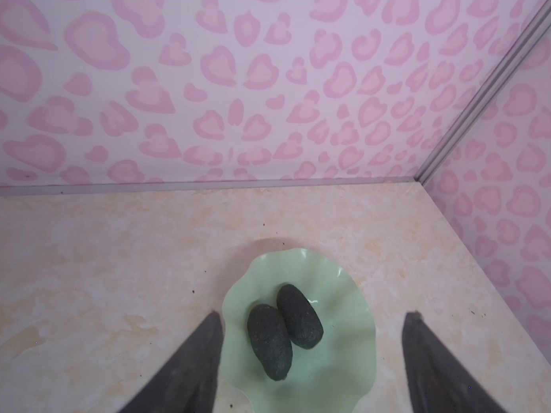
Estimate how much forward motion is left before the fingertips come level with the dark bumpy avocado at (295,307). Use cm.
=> 21.3 centimetres
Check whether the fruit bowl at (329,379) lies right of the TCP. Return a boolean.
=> true
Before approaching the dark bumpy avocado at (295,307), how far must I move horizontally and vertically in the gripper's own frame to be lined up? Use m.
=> left 0.021 metres / down 0.257 metres
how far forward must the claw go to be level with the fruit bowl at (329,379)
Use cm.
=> 15.5 centimetres
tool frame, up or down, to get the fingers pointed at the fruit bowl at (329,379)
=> down
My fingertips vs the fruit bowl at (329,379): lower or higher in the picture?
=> higher
